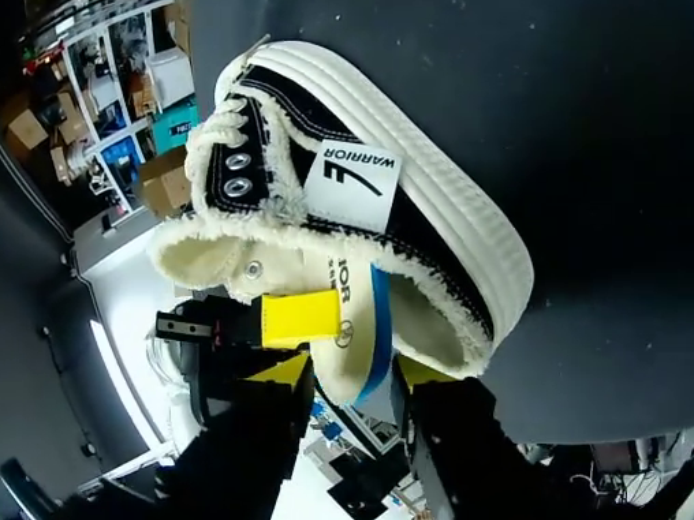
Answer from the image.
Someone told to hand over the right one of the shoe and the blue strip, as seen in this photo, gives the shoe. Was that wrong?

yes

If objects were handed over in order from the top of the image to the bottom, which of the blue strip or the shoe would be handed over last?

the blue strip

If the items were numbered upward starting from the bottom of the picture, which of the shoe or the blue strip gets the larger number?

the shoe

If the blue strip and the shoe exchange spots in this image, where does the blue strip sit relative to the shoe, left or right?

left

